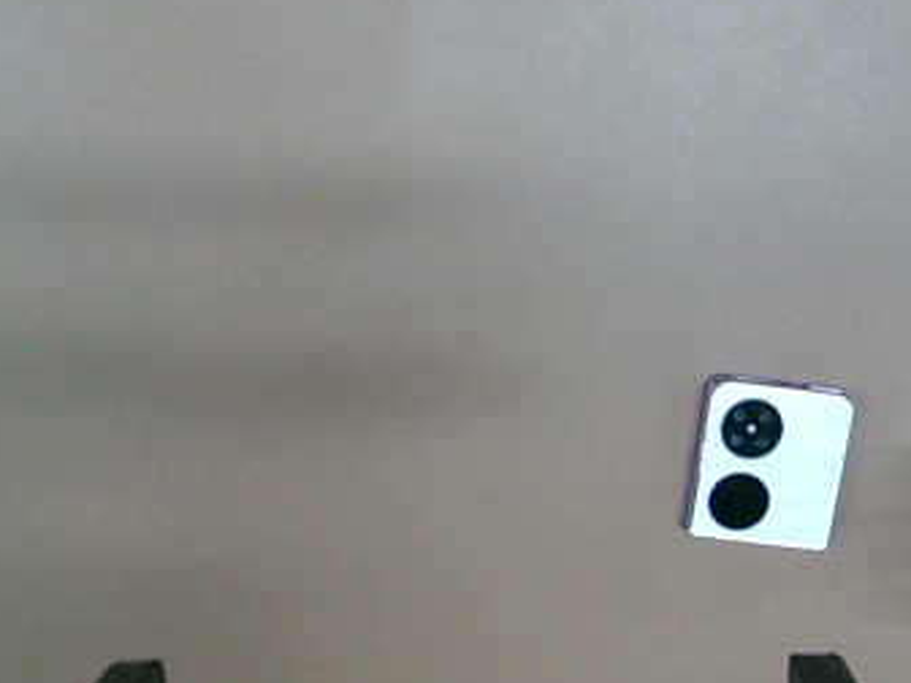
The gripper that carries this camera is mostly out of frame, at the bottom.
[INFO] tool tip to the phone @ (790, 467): 40 cm.
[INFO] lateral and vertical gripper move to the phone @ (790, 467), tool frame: Right: 14 cm, down: 7 cm.
